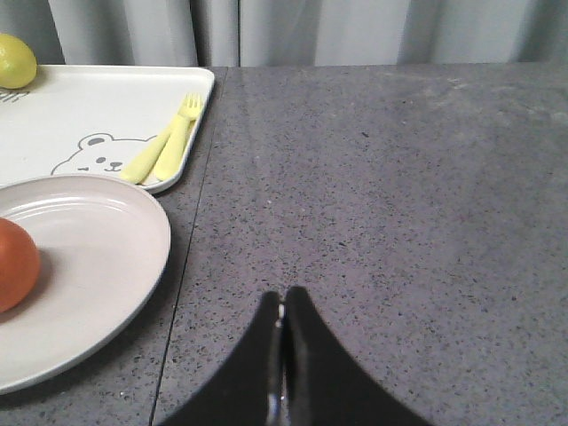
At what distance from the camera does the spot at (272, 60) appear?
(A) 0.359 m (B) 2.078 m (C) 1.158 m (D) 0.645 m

D

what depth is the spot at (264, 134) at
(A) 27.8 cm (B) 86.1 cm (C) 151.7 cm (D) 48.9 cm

D

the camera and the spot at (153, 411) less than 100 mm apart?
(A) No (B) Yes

A

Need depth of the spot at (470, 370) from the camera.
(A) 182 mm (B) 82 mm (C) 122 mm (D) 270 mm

D

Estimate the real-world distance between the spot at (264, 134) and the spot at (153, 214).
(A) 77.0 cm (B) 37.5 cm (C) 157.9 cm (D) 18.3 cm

D

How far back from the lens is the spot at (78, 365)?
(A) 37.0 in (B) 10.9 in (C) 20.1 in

B

